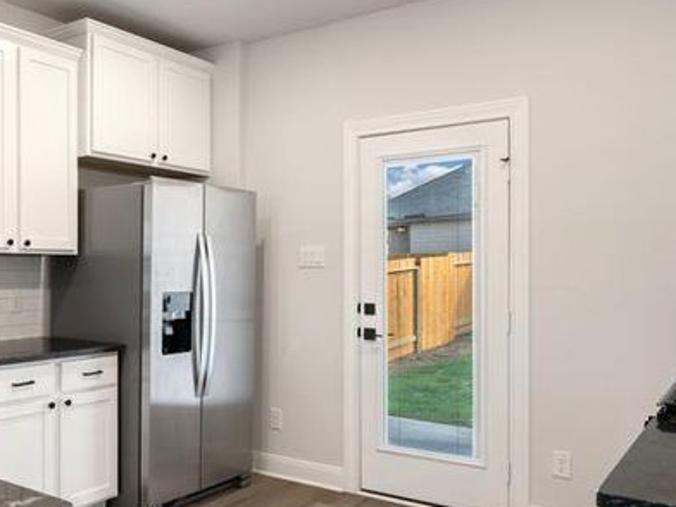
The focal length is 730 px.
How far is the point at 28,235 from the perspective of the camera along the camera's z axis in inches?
134

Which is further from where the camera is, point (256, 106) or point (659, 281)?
point (256, 106)

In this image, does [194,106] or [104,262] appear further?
[194,106]

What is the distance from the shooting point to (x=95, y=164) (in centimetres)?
408

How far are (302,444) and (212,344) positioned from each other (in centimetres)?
92

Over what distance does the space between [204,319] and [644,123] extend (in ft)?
7.33

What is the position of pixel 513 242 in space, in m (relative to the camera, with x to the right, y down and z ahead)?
(0.82, -0.05, 3.86)

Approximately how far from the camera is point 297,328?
441 cm

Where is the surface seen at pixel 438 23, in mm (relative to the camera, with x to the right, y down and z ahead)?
(490, -1196, 4056)

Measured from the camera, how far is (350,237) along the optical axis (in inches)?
167

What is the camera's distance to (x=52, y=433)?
3209 millimetres

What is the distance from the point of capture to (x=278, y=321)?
4.47 m

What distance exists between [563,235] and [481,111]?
731 mm

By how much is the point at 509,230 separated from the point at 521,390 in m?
0.79

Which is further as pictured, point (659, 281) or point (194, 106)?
point (194, 106)

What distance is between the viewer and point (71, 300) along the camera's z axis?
12.5 feet

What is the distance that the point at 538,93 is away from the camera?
3826mm

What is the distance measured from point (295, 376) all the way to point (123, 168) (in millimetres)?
1613

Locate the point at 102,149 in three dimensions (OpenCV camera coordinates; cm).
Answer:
(-126, -56, 377)

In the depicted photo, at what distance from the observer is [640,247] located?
3.60 m

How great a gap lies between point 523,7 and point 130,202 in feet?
7.04
